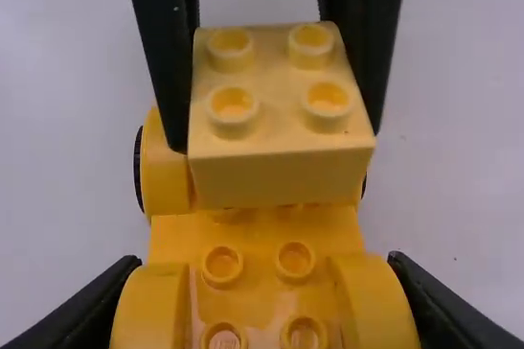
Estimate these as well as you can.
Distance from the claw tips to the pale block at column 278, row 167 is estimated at 4 centimeters.
